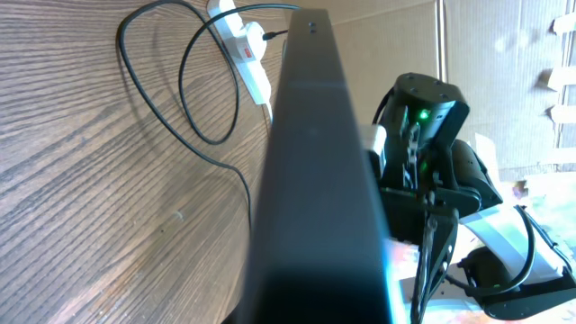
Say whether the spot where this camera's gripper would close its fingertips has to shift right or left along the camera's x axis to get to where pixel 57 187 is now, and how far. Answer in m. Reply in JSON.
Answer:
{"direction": "left", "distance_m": 0.169}

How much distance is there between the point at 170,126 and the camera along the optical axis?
0.329m

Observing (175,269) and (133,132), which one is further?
(175,269)

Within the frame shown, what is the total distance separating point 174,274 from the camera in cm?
31.5

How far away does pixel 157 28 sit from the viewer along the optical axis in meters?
0.339

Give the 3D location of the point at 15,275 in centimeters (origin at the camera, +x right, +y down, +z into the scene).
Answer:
(-17.3, 7.2, 18.4)

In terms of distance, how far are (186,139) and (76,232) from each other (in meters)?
0.171

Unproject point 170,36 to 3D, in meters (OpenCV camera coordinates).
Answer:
(-0.147, -0.157, 0.360)

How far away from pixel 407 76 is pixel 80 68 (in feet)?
0.963

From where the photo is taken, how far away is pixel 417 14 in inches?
32.66

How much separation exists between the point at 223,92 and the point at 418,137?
313mm

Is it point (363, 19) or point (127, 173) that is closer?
point (127, 173)

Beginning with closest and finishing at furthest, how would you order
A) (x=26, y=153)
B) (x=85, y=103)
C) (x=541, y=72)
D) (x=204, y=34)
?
(x=26, y=153) < (x=85, y=103) < (x=204, y=34) < (x=541, y=72)

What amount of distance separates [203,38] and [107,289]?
352 millimetres

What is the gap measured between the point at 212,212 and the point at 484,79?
878 millimetres

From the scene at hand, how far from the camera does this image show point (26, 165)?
197 mm

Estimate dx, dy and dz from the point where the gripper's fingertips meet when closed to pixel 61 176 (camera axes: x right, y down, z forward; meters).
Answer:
(-0.170, -0.023, 0.122)

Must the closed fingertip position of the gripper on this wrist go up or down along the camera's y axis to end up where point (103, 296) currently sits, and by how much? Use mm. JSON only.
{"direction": "down", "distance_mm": 76}

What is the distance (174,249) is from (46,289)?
0.128m

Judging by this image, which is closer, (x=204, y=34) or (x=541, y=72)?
(x=204, y=34)

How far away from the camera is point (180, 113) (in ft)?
1.181

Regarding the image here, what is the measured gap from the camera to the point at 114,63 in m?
0.276

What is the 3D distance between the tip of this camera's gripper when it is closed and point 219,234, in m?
0.335

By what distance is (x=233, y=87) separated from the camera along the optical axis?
510 mm

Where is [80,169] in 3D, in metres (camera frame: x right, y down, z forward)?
(-0.166, 0.006, 0.231)

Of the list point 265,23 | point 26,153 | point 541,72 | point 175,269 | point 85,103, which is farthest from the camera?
point 541,72

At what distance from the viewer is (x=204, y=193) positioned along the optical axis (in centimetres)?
38.9
